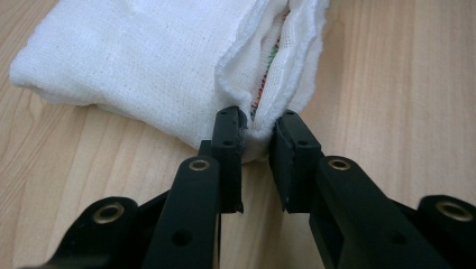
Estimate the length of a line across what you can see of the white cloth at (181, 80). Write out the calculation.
Physical span ≈ 15.0 cm
Endpoints: (11, 80), (313, 80)
Span in pixels = 313 - 11 = 302 px
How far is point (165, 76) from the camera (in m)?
0.105
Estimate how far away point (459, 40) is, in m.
0.126
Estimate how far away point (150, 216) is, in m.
0.065
